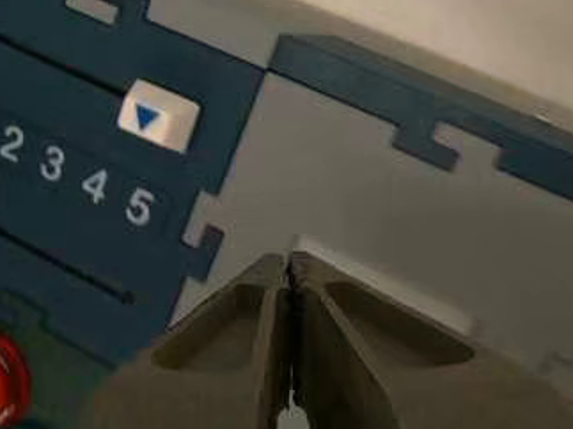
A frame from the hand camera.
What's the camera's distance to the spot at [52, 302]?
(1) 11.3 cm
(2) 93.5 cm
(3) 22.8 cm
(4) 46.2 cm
3
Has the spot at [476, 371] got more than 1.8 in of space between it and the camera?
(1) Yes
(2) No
1
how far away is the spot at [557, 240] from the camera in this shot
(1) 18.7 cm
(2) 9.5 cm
1
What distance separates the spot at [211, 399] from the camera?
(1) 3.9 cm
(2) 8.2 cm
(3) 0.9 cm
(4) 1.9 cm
2
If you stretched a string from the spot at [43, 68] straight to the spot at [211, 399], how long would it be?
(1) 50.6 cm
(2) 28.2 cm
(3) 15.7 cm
3
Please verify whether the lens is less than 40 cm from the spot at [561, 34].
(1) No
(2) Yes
2
